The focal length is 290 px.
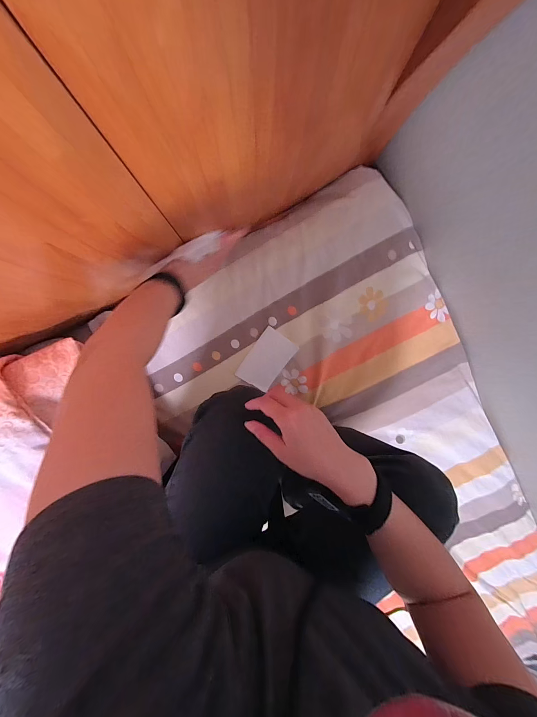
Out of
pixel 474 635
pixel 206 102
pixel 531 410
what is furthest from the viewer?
pixel 531 410

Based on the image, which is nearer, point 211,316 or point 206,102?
point 206,102

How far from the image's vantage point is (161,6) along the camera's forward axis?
0.163 metres

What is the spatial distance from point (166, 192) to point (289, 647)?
16.21 inches

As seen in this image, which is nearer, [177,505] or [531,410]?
[177,505]

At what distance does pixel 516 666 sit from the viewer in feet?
0.864

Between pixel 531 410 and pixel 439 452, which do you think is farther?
pixel 439 452

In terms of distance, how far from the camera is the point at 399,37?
0.890 ft

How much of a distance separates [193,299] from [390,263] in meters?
0.421

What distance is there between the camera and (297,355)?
0.676 meters

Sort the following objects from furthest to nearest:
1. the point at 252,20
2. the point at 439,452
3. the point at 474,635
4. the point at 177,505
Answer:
1. the point at 439,452
2. the point at 177,505
3. the point at 474,635
4. the point at 252,20

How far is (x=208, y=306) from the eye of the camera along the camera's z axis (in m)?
0.622

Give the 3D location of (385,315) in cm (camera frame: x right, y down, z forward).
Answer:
(26.3, -9.7, 65.5)

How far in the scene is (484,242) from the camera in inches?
19.80

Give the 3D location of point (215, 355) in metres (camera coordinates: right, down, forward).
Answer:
(-0.117, -0.007, 0.645)

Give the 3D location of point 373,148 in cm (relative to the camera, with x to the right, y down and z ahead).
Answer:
(19.0, -37.9, 52.6)

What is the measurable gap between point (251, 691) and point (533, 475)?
864 mm

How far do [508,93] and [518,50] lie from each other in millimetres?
38

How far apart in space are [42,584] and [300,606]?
19.2 centimetres

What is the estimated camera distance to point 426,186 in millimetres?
547

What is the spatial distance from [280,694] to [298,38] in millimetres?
428

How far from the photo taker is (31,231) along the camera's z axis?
0.260 metres

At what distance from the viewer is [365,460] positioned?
1.083 feet
